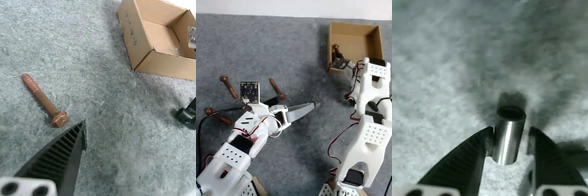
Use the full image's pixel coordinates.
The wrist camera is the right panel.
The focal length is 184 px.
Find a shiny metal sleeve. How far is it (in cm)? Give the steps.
Position in the image: (509, 138)
Opposite edges: (504, 164), (512, 106)
Size in pixels = √((512 − 504)² + (164 − 106)²) = 59 px
Physical size ≈ 3.6 cm
Depth = focal length × physical size / size in pixels = 184 × 3.6 / 59 = 11.2 cm
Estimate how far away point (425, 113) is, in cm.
12.1
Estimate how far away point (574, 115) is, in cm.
11.6
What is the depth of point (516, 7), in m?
0.09
